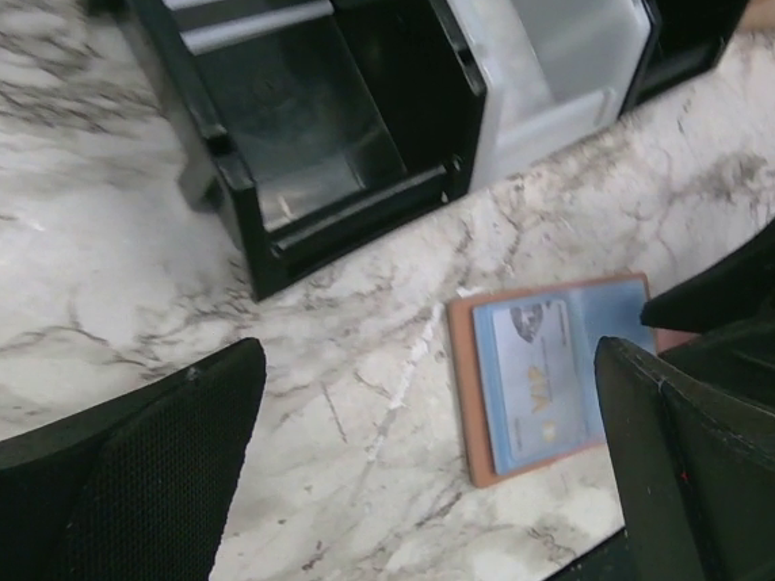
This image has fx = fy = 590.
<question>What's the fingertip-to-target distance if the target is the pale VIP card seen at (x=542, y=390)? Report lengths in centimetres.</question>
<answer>Roughly 20.8 centimetres</answer>
